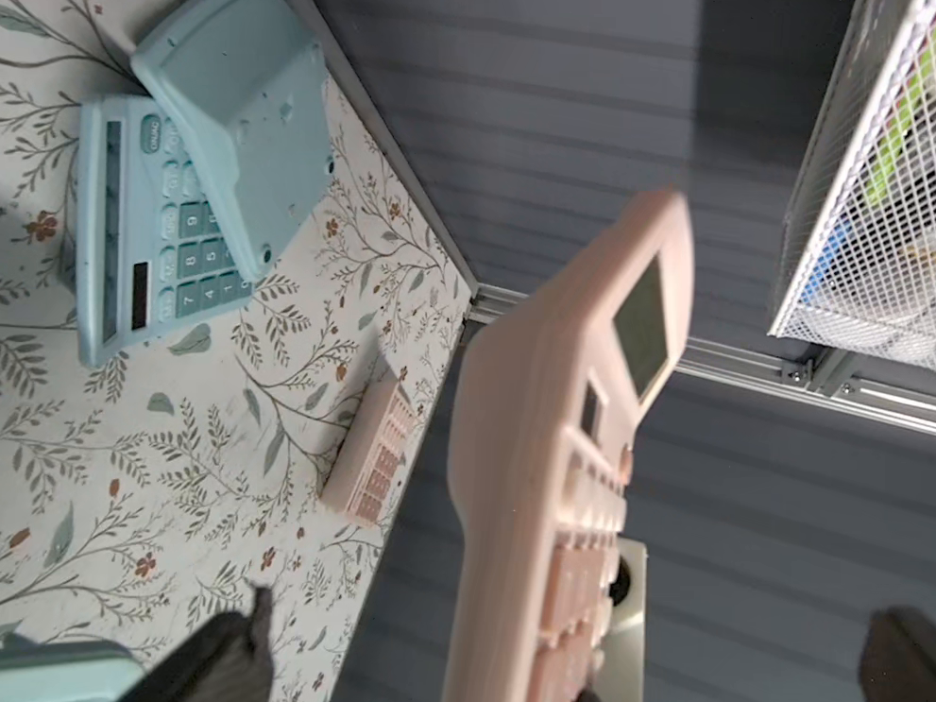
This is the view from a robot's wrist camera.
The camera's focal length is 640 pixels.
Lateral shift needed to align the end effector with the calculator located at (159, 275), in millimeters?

210 millimeters left.

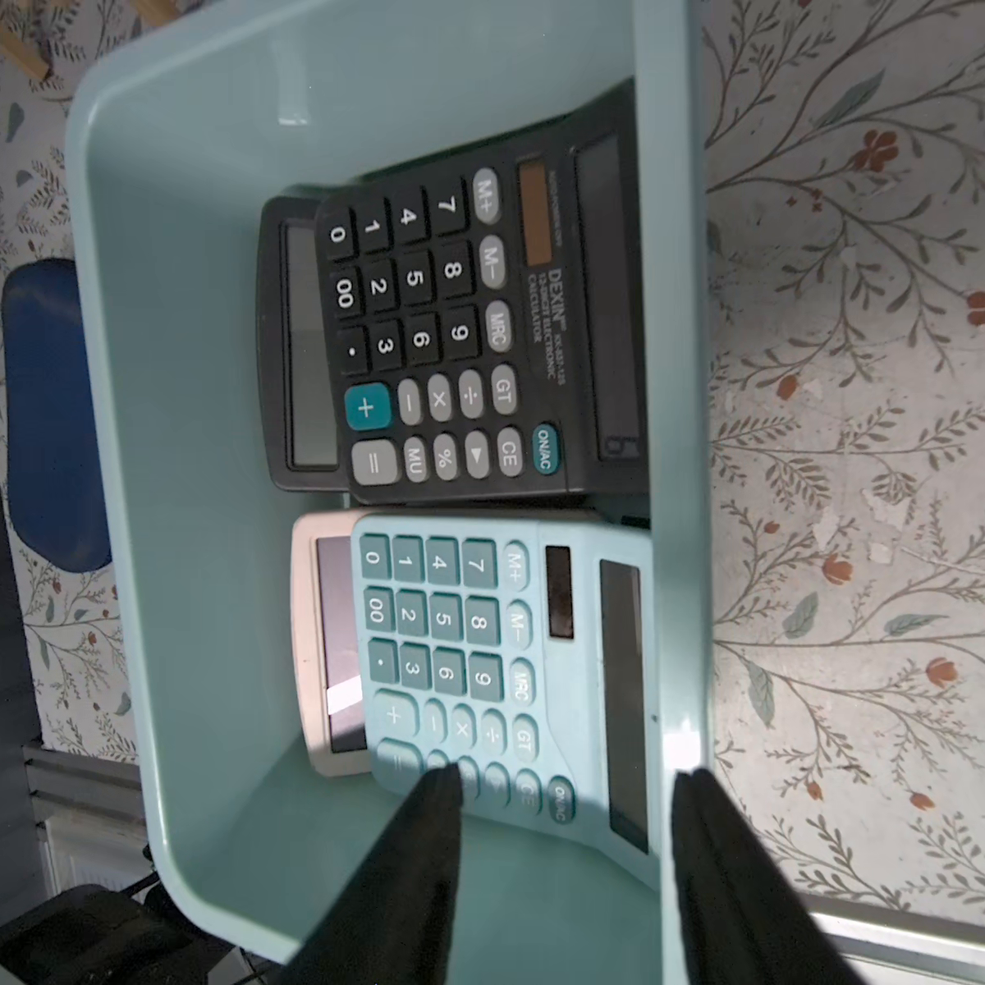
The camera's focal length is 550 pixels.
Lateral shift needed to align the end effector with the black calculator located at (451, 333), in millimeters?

49 millimeters left.

